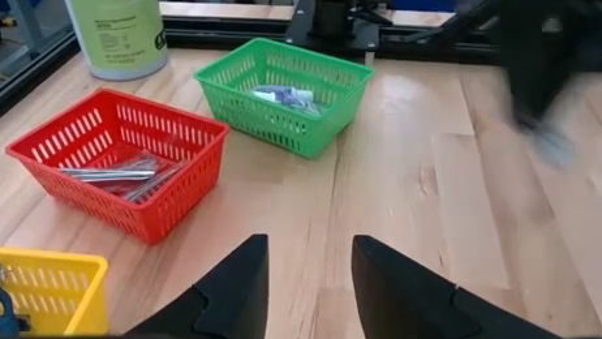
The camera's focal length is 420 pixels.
[request] With pixel x increasing to the right, is the image centre's x minus the red slotted bin located at <116, 125>'s x-coordinate positive or negative?
[reply] Positive
[request] To fix the centring error on the yellow bin located at <52, 283>, should the camera be rotated right or left?
[reply] Left
[request] Would a gripper starting at the left edge of the image have more or less risk of hitting the yellow bin located at <52, 283> than one at the right edge?
[reply] More
